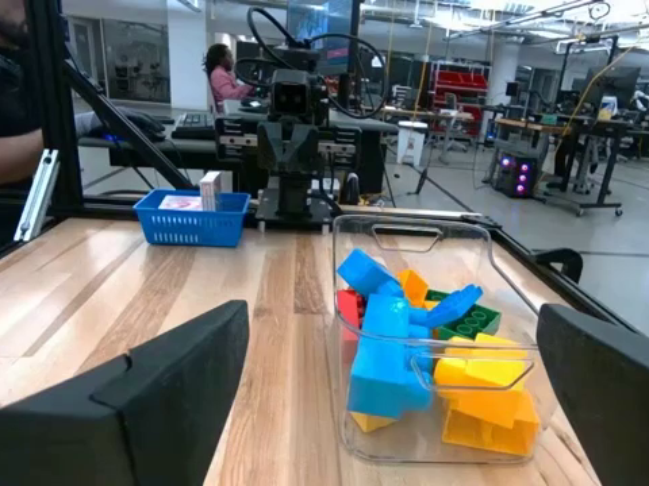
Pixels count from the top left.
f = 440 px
Q1. What is the depth value of the spot at x=127, y=57? Round it.
A1. It's about 15 feet away.

Q2. Checking: how far is the spot at x=565, y=120 from my camera right now? Round it.
A2. Somewhere near 14 feet.

Q3. I'd like the distance from the camera to the spot at x=194, y=45. Round it.
A3. That's 15 feet.

Q4. Tell me how far into the scene the spot at x=567, y=61 sits, measured from the camera. Round it.
A4. I'd estimate 14 feet.

